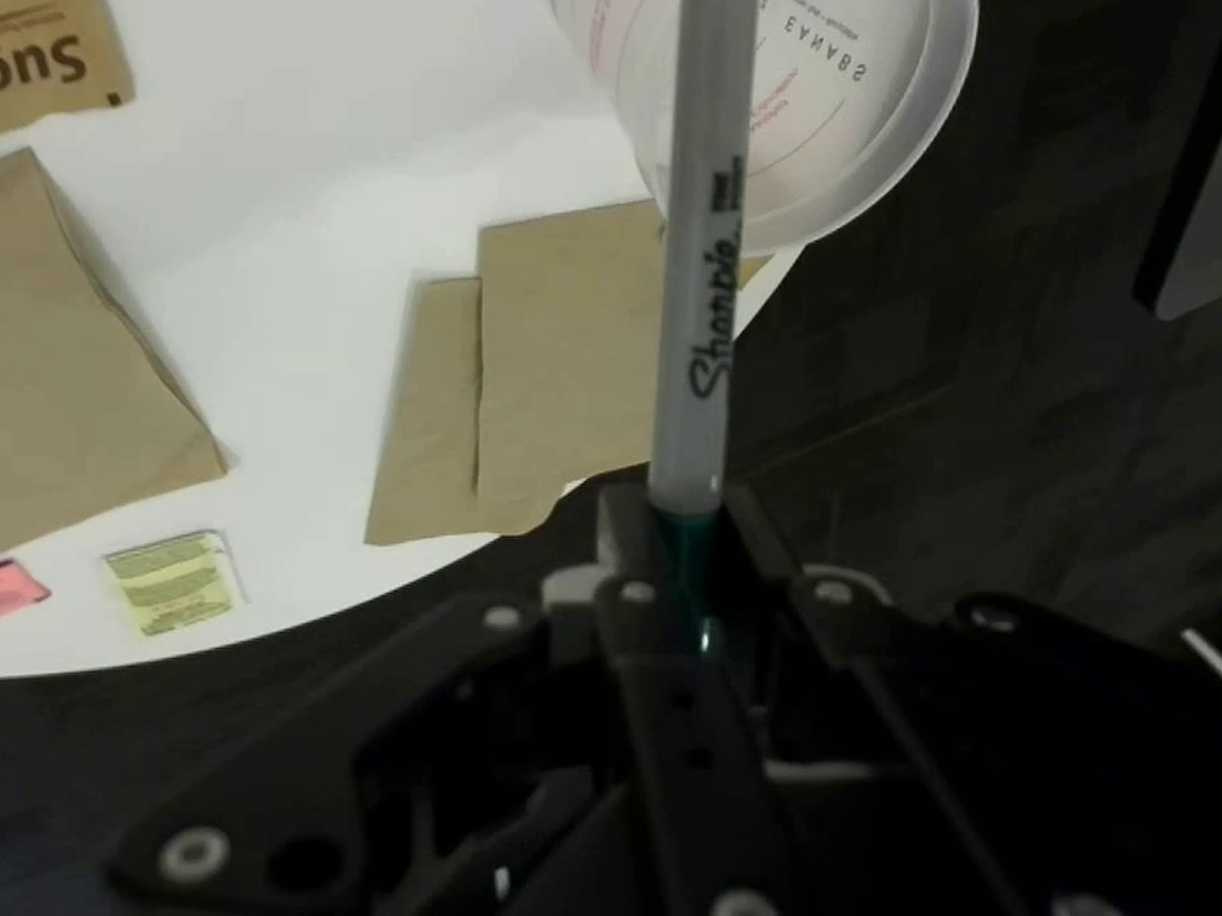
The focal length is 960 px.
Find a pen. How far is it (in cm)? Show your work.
Location: (701, 301)
Opposite edges: (663, 292), (735, 296)
Size in pixels = √((735 - 663)² + (296 - 292)²) = 72 px
Actual size ≈ 1.1 cm
Distance from the camera = focal length · actual size / size in pixels = 960 · 1.1 / 72 = 14.7 cm
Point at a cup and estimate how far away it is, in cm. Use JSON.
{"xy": [856, 118], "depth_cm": 27.6}
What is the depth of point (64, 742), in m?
1.85
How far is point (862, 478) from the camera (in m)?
2.31
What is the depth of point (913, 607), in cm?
299.5
